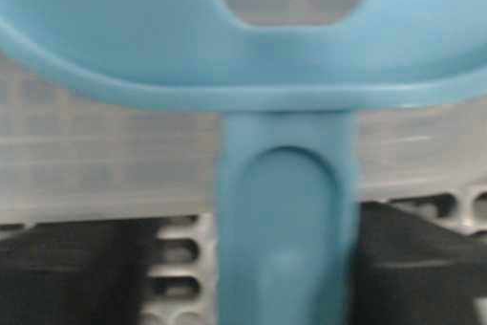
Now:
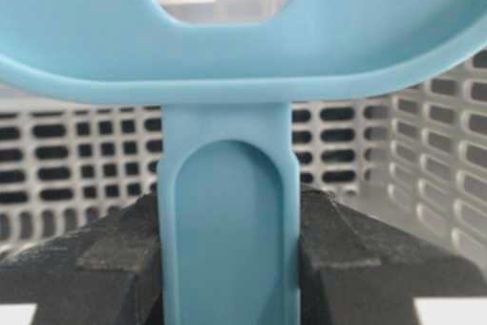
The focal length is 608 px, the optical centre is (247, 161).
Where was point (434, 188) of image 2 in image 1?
out of view
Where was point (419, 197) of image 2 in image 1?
out of view
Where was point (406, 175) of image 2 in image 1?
out of view
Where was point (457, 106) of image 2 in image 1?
out of view
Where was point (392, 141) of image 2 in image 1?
out of view
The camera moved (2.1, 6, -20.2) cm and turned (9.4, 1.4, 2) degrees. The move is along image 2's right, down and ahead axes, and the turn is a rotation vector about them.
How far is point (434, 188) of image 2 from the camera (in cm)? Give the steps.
In image 1: out of view, so can't triangulate
Estimated depth ≈ 34.5 cm
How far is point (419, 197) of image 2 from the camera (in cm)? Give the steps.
In image 1: out of view, so can't triangulate
Estimated depth ≈ 35.0 cm
